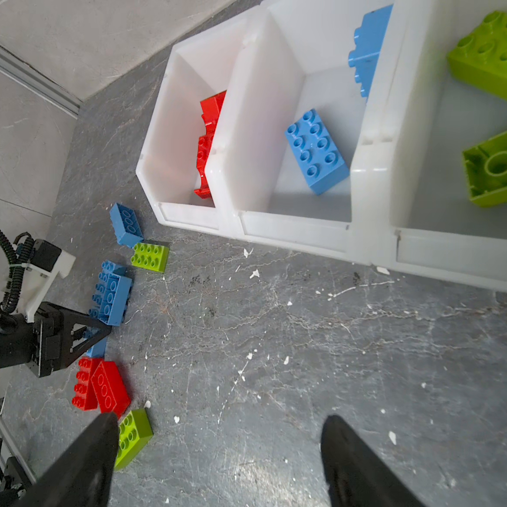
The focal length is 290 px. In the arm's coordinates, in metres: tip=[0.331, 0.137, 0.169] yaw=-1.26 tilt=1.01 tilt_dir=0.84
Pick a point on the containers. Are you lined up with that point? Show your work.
Containers: pixel (295, 225)
Where the gripper would land if lowered straight down: (353, 396)
Error right in the image: about -0.012 m
Error up in the image: about 0.113 m
Image right, in the arm's axes = (cos(yaw), sin(yaw)) = (cos(-1.26), sin(-1.26)) = (0.306, -0.952)
Image up, in the arm's axes = (-sin(yaw), cos(yaw)) = (0.952, 0.306)
Move = error right * image right + error up * image up = -0.012 * (0.306, -0.952) + 0.113 * (0.952, 0.306) = (0.104, 0.046) m
Goal = tip + move = (0.331, 0.137) + (0.104, 0.046) = (0.435, 0.183) m
Distance to move = sqrt(0.104^2 + 0.046^2) = 0.114 m
Lined up (within 0.02 m)? 0.114 >= 0.02, so no
